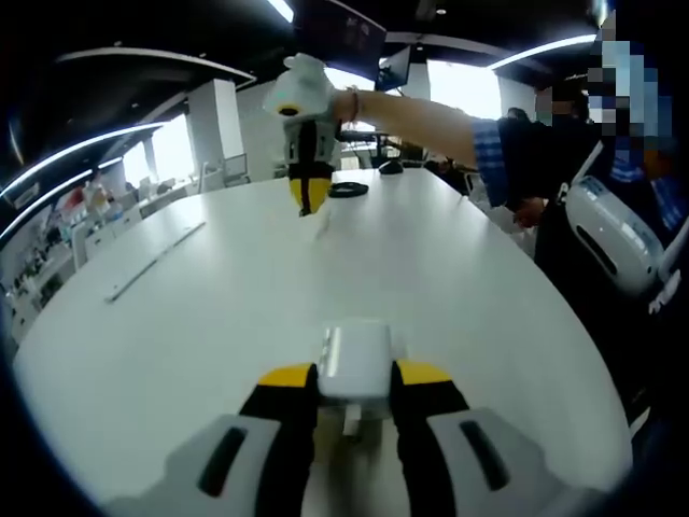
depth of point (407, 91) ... 366.8 cm
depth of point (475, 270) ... 20.6 cm
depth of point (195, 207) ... 64.2 cm
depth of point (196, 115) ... 304.5 cm
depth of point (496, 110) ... 337.8 cm
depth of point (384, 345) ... 10.8 cm
